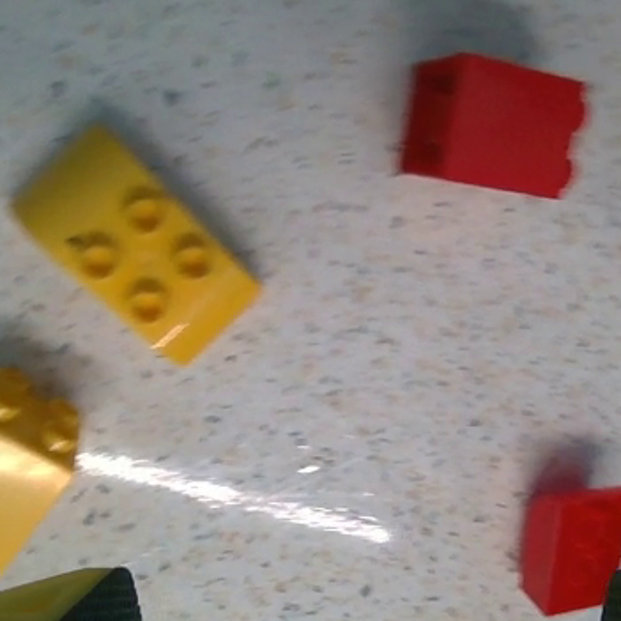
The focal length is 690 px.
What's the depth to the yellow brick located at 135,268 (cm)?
17.2 centimetres

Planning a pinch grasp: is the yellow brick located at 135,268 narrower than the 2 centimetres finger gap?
no

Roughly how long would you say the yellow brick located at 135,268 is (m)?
0.060 metres

